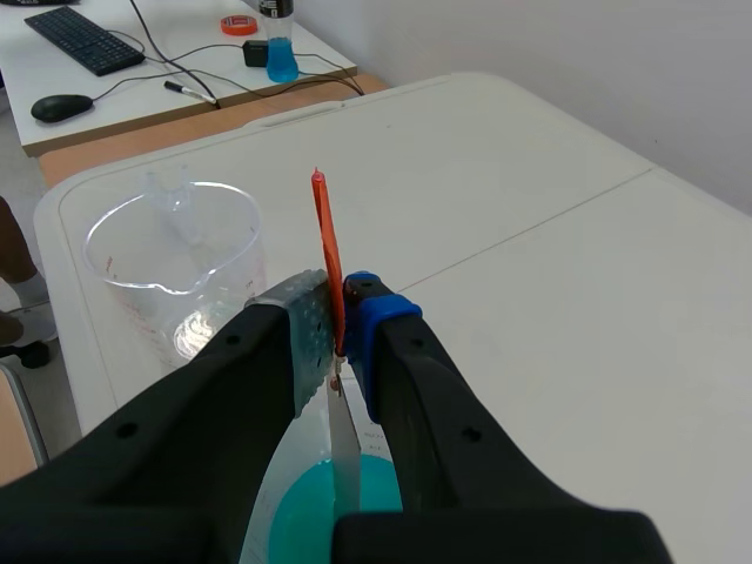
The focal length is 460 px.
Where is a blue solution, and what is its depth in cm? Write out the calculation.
Position in the image: (280, 64)
Endpoints: (282, 38), (282, 81)
Size in pixels = 81 - 38 = 43 px
True size ≈ 8.5 cm
Distance from the camera = focal length × true size / size in pixels = 460 × 8.5 / 43 = 90.9 cm
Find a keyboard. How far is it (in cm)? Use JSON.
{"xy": [74, 34], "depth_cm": 107.8}
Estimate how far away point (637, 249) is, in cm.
38.6
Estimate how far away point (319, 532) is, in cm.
21.8
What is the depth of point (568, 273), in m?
0.365
